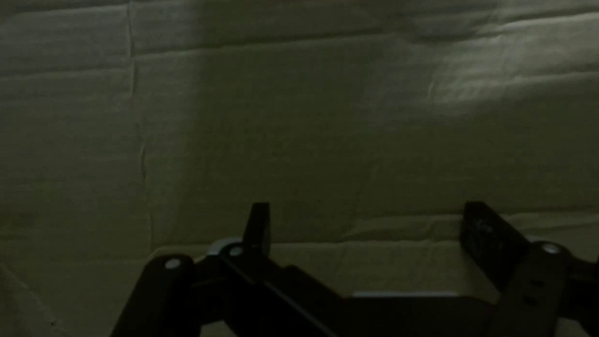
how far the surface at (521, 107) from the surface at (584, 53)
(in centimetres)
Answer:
3
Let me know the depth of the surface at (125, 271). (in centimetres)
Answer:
19
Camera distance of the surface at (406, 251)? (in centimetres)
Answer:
17
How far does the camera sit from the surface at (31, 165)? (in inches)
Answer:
7
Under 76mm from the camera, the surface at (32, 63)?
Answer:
no
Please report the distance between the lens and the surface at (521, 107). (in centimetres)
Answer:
15
